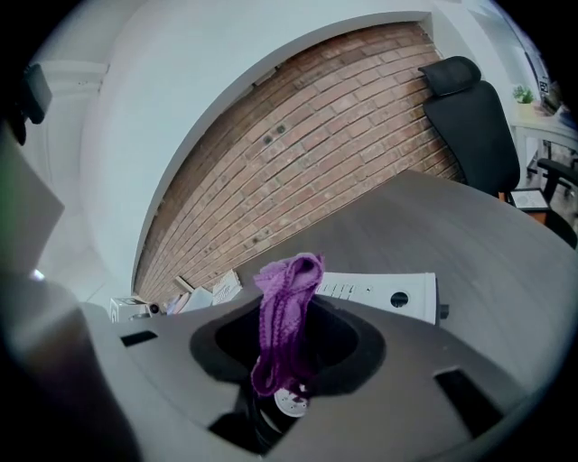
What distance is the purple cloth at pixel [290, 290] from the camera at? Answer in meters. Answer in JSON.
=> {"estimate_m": 0.087}
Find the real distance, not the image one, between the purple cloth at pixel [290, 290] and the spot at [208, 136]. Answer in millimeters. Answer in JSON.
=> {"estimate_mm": 767}
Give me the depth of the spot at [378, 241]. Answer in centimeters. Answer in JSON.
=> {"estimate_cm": 33.1}
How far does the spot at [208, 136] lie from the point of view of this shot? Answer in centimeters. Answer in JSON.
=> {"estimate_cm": 53.8}
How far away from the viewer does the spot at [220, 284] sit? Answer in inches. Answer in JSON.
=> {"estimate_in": 28.0}
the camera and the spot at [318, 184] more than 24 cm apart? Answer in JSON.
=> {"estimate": true}
